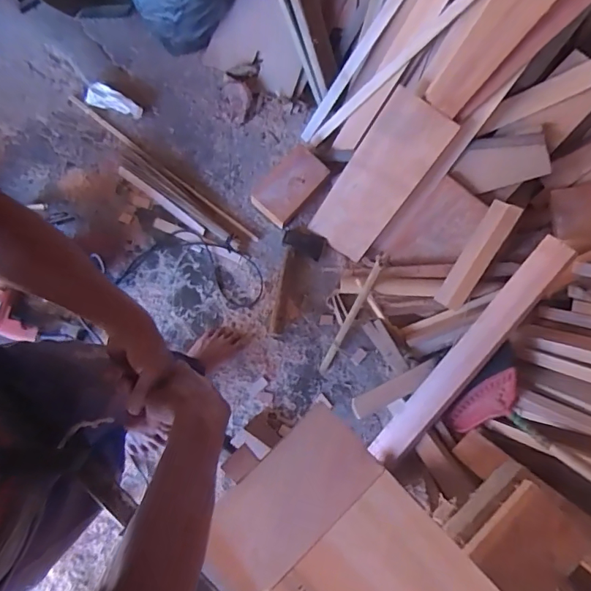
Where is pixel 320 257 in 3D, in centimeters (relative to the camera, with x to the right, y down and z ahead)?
(7.2, -11.1, 134.6)

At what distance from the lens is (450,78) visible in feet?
3.54

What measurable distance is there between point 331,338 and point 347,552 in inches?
30.88

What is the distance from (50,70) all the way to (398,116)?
1.04 metres

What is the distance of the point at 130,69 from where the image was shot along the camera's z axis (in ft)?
4.58

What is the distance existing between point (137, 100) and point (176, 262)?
515mm

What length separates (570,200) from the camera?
121.0cm

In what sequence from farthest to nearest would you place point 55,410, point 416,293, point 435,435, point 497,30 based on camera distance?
1. point 416,293
2. point 435,435
3. point 497,30
4. point 55,410

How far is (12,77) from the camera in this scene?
137.6 cm

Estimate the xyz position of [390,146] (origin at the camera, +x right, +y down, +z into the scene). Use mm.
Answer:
(254, -396, 1216)

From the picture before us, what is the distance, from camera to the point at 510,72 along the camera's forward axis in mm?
1027

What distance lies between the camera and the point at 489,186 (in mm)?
1204

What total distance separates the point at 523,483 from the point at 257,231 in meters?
0.95

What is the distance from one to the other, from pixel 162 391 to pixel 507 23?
40.10 inches

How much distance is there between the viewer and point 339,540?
1.835 feet

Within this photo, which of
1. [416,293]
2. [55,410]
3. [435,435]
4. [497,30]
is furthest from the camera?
[416,293]

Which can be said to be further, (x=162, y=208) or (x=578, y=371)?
(x=162, y=208)

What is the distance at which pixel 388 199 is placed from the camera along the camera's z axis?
4.202ft

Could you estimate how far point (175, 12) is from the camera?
1.28 m

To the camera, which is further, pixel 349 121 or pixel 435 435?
pixel 349 121

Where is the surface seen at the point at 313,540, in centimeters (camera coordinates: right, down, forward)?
(2.2, 30.1, 56.1)

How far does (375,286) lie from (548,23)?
2.260 ft

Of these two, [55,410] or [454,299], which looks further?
[454,299]
